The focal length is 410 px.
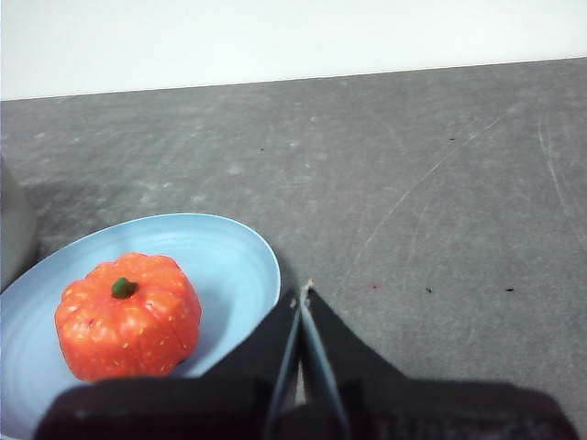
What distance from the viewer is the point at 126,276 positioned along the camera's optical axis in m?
0.249

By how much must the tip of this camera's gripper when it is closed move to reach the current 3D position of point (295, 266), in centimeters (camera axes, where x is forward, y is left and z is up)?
(19.3, 0.4, -1.2)

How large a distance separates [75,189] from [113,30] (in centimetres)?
39.9

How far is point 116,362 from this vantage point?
21.9 cm

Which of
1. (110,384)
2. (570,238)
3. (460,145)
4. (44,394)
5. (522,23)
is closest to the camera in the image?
(110,384)

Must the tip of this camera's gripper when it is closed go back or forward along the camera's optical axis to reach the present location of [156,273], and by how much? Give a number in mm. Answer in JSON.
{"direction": "forward", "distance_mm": 113}

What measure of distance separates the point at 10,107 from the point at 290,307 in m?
0.898

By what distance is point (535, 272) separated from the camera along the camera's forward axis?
29.2 centimetres

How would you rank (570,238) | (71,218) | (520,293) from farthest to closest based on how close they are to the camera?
(71,218) > (570,238) > (520,293)

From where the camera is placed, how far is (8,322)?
0.288 m

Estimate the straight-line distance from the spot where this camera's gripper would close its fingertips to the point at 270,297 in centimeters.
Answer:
15.0

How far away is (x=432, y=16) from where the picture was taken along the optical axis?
0.664 m

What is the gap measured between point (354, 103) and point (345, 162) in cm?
19.0

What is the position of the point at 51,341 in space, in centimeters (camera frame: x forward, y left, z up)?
(28.4, 17.0, -8.4)

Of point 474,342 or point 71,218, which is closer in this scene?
point 474,342

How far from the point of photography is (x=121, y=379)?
0.188 ft

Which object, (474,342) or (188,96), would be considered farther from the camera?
(188,96)

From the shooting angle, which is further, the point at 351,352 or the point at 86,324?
the point at 86,324

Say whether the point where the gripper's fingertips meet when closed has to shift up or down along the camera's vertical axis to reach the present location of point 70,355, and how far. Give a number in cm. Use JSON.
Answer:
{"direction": "down", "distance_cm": 4.7}

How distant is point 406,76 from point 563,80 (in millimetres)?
225

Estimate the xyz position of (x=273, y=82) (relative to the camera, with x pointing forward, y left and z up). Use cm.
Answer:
(73.9, 4.8, 24.3)

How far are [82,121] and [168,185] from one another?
0.318 meters

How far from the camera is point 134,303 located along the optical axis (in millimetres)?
229

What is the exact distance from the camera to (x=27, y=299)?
0.304 m

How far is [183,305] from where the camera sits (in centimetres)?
24.0

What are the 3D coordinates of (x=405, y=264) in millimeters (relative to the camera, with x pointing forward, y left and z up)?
(314, -80, -35)

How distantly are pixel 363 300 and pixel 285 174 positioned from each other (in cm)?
20.3
